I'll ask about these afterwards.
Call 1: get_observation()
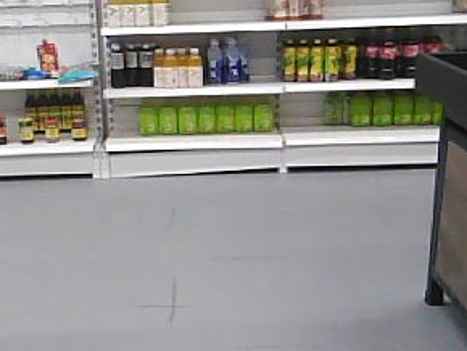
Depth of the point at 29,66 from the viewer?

4.14 meters.

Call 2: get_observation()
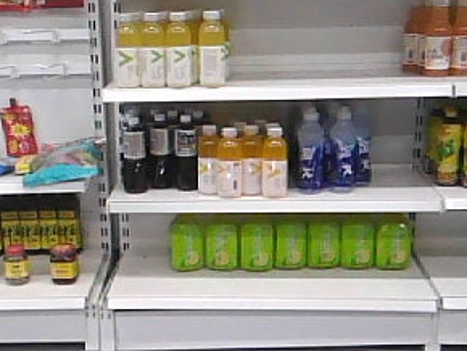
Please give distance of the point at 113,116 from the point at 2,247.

0.50 meters.

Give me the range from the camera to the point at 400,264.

2.27 meters.

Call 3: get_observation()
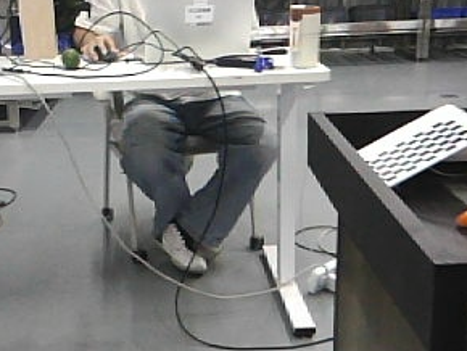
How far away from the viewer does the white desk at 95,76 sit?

2.17 meters.

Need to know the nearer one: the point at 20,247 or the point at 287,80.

The point at 287,80.

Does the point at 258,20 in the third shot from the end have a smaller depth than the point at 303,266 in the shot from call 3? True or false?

False.

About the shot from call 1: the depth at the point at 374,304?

2.45 meters.

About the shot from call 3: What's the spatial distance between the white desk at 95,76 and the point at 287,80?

0.52 meters.

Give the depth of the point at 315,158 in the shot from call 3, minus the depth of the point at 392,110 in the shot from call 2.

-0.94 meters.

